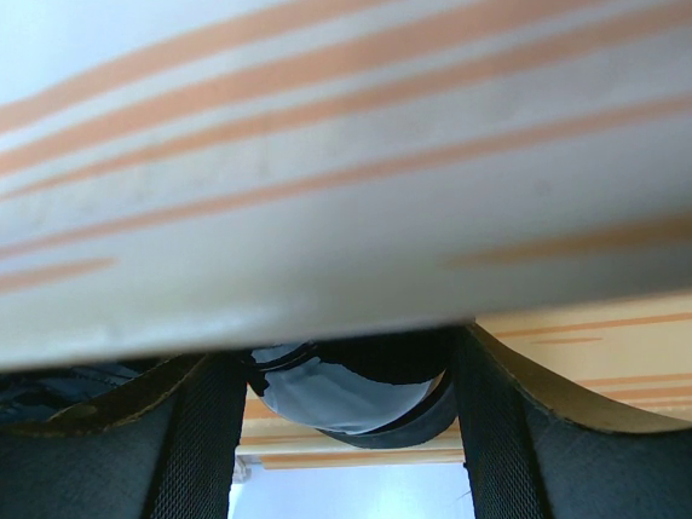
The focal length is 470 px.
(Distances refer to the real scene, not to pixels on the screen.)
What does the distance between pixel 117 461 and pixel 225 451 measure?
0.06m

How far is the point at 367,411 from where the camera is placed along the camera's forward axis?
13.2 centimetres

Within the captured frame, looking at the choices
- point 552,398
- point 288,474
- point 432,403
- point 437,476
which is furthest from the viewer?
point 288,474

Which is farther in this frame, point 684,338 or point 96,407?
point 684,338

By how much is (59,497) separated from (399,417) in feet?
0.34

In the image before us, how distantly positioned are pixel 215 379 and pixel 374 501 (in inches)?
9.65

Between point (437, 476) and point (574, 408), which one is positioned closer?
point (574, 408)

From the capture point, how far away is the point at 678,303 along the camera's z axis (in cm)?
16.1

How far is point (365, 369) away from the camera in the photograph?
122 millimetres

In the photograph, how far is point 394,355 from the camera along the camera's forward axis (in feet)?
0.41

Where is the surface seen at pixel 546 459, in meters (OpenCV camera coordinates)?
(0.032, 0.032, 0.073)

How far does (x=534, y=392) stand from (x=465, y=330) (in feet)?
0.15

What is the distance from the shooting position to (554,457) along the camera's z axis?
7.0 cm

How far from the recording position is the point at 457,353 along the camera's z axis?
13.4cm

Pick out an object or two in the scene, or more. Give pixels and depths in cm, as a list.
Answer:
- black dress shoe (334, 411): 13.0 cm

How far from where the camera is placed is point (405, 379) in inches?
5.04

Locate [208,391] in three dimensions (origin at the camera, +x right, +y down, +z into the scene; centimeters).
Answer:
(-3.0, 2.9, 10.5)

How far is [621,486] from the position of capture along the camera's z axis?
0.178 feet
